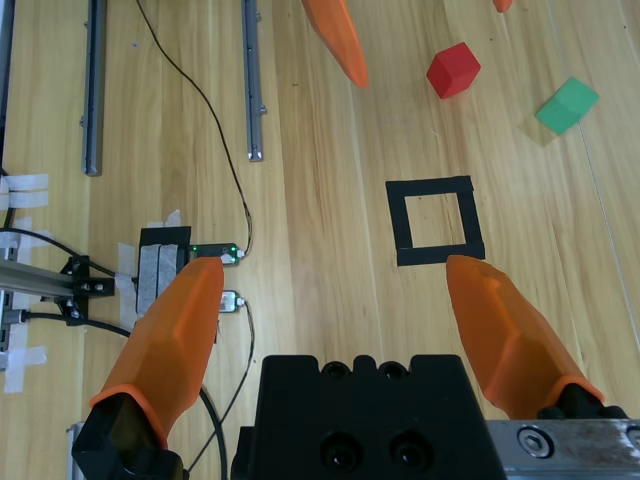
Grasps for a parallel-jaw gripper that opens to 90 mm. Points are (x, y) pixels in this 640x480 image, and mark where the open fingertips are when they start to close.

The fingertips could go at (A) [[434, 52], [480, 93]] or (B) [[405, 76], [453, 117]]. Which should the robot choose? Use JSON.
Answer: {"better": "A", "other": "slips"}

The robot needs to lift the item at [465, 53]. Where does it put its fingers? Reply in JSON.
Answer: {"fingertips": [[427, 51], [470, 104]]}

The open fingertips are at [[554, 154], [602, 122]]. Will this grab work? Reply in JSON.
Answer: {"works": false, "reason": "slips"}

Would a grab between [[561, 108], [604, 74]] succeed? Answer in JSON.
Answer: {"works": false, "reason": "finger_hits_object"}

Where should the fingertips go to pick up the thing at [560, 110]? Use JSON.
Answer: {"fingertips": [[540, 95], [580, 127]]}

